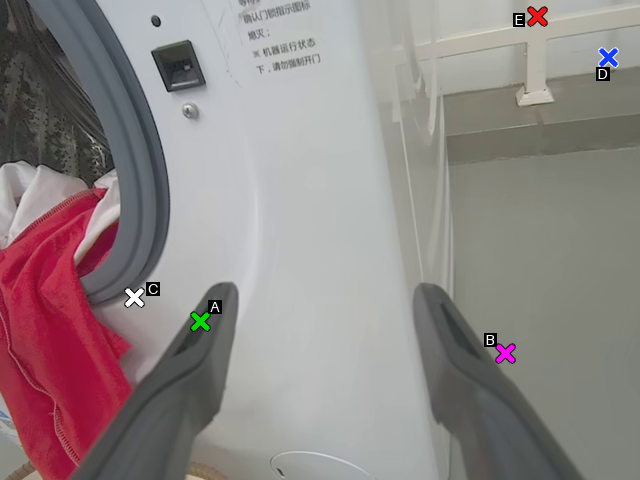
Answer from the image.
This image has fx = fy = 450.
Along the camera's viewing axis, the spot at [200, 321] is nine centimetres out.
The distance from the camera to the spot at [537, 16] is seventy-six centimetres.
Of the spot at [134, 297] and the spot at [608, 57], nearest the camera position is the spot at [134, 297].
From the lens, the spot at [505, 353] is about fifty-four centimetres away.
